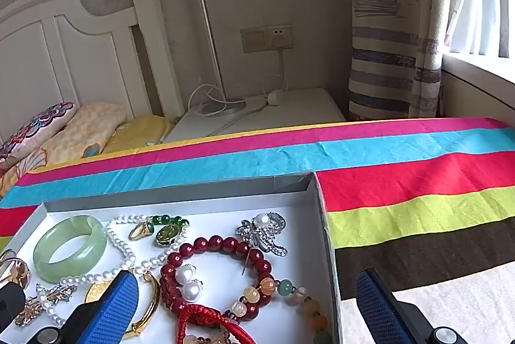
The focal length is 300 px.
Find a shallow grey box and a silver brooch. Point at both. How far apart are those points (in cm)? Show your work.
Shallow grey box: pixel (327, 233), depth ≈ 17.9 cm
Silver brooch: pixel (264, 234), depth ≈ 21.1 cm
Offset in the image plane ≈ 3.7 cm
Depth offset = 21.1 − 17.9 = 3.2 cm
Total distance = √(offset in the image plane² + depth offset²) = √(3.7² + 3.2²) = 4.9 cm
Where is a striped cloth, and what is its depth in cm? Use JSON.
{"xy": [467, 223], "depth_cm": 19.8}
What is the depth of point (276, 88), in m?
1.04
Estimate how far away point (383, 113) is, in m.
0.71
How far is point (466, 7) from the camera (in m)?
0.39
